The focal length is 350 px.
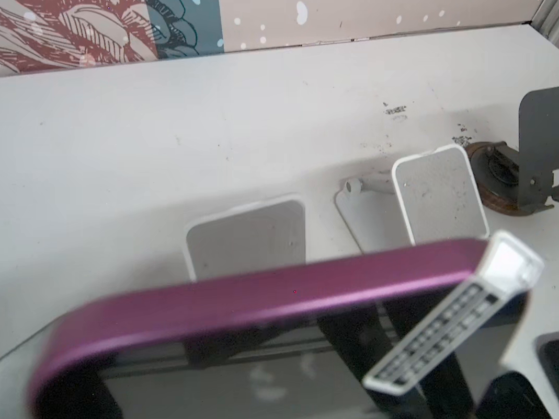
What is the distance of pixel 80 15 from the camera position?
42.3 cm

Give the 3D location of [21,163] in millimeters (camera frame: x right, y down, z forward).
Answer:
(-237, -40, 339)

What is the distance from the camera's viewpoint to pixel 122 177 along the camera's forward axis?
336 millimetres

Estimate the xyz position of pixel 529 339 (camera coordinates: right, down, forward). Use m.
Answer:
(0.198, 0.096, 0.267)

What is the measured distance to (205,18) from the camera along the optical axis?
0.462m

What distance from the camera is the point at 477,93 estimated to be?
44.8cm

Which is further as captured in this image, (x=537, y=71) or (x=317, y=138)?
(x=537, y=71)

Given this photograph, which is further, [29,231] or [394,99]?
[394,99]

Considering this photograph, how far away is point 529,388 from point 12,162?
458 millimetres

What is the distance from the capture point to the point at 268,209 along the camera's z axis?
174 millimetres

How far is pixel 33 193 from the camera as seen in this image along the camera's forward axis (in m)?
0.321

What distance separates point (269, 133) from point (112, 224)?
0.174 m

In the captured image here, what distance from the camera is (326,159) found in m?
0.365

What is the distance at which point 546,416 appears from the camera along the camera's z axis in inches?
8.94

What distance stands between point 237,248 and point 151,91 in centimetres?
29.5

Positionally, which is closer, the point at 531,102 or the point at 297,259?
the point at 297,259

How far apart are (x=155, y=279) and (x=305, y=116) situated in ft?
0.754

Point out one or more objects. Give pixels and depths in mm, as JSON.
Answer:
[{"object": "empty white phone stand", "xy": [250, 239], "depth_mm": 180}]
